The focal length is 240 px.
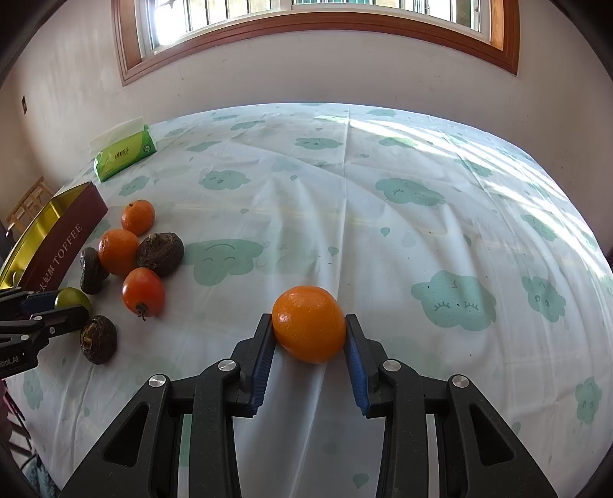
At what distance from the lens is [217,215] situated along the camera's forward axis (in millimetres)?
200

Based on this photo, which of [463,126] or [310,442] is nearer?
[310,442]

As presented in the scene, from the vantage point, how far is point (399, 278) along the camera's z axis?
0.147 meters

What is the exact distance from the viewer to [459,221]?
0.181 meters

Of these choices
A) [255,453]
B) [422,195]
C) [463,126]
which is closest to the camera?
[255,453]

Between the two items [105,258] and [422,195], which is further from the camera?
[422,195]

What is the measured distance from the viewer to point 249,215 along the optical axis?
197 millimetres

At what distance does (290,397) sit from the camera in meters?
0.104

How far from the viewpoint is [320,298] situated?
10.9 centimetres

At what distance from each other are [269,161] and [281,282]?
17.6 centimetres

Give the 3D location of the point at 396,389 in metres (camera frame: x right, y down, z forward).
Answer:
(0.029, 0.043, 0.065)

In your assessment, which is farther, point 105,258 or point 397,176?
point 397,176

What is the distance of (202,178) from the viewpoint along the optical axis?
9.83 inches

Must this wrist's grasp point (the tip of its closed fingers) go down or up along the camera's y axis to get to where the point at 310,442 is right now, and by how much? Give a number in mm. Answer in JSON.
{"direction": "down", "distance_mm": 51}

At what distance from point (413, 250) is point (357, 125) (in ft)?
0.942

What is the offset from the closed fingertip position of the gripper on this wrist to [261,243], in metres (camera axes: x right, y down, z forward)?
(-0.035, -0.049, 0.045)

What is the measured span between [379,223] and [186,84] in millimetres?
934

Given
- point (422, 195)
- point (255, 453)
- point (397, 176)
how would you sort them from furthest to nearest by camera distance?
1. point (397, 176)
2. point (422, 195)
3. point (255, 453)

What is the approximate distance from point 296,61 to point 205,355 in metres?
0.792

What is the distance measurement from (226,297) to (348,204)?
125mm

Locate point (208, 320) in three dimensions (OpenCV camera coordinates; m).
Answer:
(-0.061, 0.038, 0.134)

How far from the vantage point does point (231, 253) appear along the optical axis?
16.9cm

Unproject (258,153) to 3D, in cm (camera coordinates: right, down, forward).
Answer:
(-6.4, -13.8, 28.1)

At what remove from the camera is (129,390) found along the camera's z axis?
100mm

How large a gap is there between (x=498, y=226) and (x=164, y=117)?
3.722 ft

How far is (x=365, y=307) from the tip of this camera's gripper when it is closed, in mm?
35

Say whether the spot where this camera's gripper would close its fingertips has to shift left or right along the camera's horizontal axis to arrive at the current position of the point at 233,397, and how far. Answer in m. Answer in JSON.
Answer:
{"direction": "left", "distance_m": 0.026}
